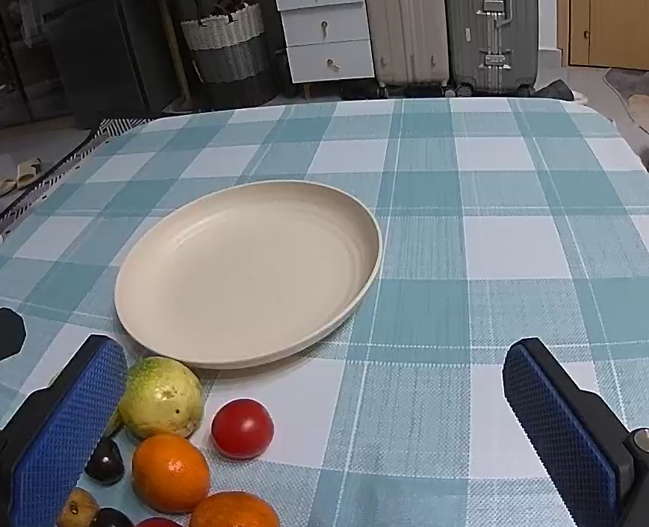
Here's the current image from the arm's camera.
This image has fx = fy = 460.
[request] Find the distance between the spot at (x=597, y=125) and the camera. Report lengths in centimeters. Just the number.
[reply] 45.4
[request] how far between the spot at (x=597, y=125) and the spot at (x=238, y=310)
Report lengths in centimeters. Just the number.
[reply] 44.8
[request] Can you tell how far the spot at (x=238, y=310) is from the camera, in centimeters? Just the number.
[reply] 31.4
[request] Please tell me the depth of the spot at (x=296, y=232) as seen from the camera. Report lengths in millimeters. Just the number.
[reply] 370
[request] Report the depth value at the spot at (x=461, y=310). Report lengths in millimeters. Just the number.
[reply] 289
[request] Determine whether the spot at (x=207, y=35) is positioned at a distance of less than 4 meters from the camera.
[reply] Yes.
